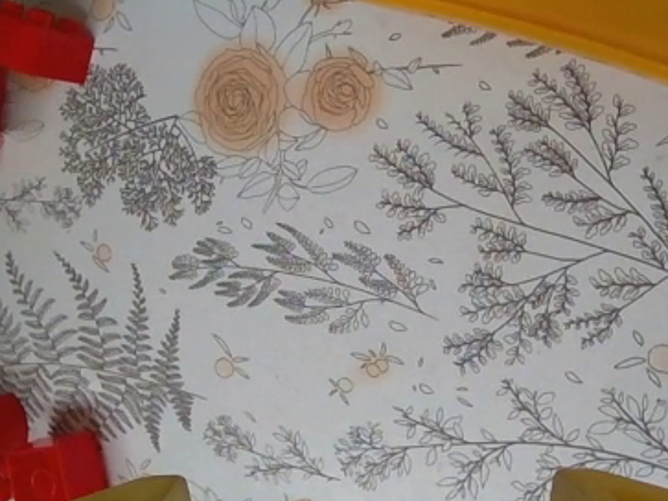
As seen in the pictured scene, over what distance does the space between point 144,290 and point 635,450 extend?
195mm

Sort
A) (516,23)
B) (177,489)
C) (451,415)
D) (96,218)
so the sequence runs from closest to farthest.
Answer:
1. (177,489)
2. (516,23)
3. (451,415)
4. (96,218)

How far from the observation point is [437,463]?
0.25 metres

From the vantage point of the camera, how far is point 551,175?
226 millimetres

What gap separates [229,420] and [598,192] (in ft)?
0.54

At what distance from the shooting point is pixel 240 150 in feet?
0.90

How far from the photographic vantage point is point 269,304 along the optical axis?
275 millimetres

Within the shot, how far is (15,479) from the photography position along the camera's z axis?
12.11 inches

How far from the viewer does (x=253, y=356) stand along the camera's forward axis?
0.28 m

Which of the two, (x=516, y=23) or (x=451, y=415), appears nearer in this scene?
(x=516, y=23)

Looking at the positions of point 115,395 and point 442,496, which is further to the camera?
point 115,395

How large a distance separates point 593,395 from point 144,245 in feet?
0.60

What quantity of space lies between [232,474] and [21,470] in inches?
3.65

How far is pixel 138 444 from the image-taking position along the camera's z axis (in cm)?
30.8

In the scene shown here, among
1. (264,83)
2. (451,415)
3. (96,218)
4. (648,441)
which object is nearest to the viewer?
(648,441)

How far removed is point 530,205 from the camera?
0.23 m

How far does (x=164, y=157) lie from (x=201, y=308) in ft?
0.20

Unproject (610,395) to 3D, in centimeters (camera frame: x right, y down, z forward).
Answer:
(8.7, 4.6, 22.4)

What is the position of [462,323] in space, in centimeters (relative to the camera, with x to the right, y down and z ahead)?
(4.4, 2.5, 24.3)

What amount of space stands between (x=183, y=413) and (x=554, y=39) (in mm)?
203

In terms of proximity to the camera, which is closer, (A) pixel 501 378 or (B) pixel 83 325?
(A) pixel 501 378

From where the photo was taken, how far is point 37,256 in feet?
1.06

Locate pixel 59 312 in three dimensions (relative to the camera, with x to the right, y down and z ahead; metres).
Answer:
(-0.121, 0.027, 0.321)
